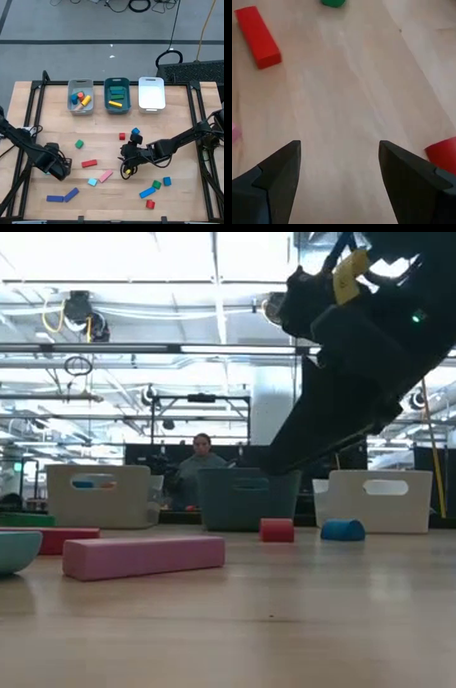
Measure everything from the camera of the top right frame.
remaining TCP advance to the red bar located at (258, 36)? 4.6 inches
What left/right and up/down correction puts the red bar located at (258, 36) dead ahead of the jaws? left 2.9 inches, up 2.2 inches
